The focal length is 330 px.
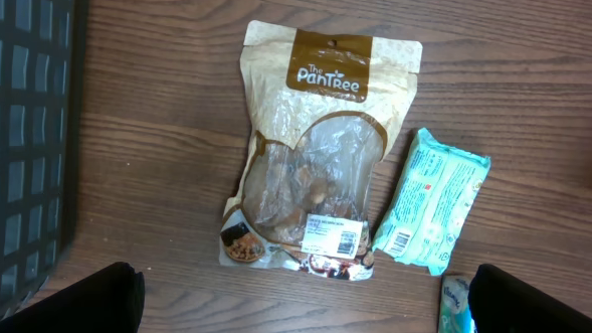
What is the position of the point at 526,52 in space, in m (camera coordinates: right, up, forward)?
(0.222, 0.110, 0.311)

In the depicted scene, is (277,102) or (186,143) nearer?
(277,102)

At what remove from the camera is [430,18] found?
0.305 meters

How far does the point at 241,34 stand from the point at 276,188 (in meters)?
0.146

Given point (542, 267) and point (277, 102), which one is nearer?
point (277, 102)

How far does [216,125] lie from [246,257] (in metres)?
0.126

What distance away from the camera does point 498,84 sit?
0.314 meters

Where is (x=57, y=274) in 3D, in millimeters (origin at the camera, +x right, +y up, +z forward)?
(-238, -108, 323)

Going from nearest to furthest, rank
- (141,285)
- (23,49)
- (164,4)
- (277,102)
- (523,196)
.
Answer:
(141,285) < (23,49) < (277,102) < (164,4) < (523,196)

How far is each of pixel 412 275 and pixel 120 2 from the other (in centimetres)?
38.5

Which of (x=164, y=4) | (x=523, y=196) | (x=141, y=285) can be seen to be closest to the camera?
(x=141, y=285)

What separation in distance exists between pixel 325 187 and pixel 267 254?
8.3 cm

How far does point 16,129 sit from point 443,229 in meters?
0.340

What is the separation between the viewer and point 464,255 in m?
0.333

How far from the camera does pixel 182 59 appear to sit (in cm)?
30.2

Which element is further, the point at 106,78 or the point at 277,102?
the point at 106,78

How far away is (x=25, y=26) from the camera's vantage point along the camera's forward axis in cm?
20.2

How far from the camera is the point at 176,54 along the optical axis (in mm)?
301

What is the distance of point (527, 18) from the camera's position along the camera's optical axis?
308mm

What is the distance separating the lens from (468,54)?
1.017ft

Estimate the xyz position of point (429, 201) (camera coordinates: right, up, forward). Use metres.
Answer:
(0.123, -0.032, 0.299)

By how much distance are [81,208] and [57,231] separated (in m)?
0.047

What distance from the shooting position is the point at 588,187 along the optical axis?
1.077 ft
